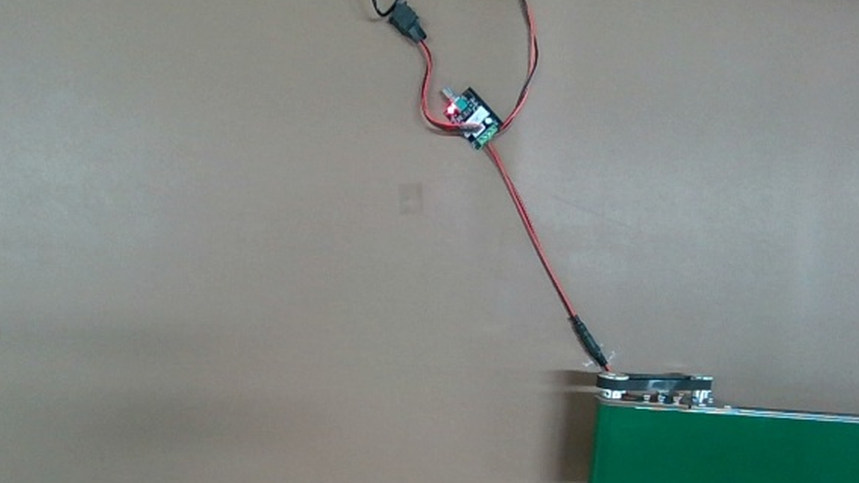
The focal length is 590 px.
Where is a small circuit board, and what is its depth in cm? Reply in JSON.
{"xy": [465, 108], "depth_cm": 55.8}
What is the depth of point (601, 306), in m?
0.59
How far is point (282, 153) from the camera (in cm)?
56.6
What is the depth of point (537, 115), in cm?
56.7
